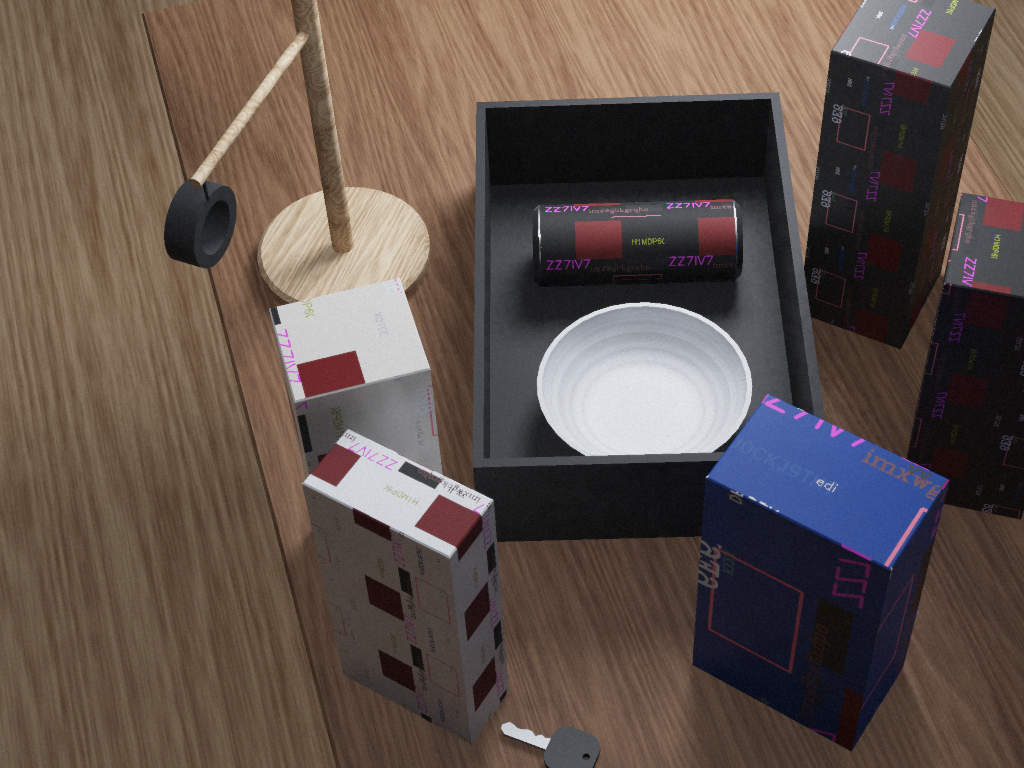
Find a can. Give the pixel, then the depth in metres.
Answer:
(637, 243), 1.179 metres

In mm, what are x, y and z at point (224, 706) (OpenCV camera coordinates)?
(-279, 313, 1801)

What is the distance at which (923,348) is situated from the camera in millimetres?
1179

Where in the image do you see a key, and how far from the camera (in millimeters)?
(559, 746), 1009 millimeters

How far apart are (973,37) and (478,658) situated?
0.44 metres

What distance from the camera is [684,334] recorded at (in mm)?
1166

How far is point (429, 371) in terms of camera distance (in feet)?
3.04

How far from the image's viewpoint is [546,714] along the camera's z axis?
1026 millimetres

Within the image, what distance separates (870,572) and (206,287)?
1.39 metres

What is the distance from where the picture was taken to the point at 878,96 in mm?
1035

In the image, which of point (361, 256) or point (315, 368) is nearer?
point (315, 368)

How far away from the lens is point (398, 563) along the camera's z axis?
90.6 cm

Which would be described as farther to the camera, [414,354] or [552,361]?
[552,361]

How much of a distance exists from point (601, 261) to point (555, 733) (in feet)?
1.05

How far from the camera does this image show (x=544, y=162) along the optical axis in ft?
4.15

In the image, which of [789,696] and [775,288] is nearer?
[789,696]

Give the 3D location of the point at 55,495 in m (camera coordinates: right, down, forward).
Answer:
(-0.484, 0.118, 1.968)

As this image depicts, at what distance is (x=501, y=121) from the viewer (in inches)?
48.60

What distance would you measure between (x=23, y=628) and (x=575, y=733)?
3.292 feet
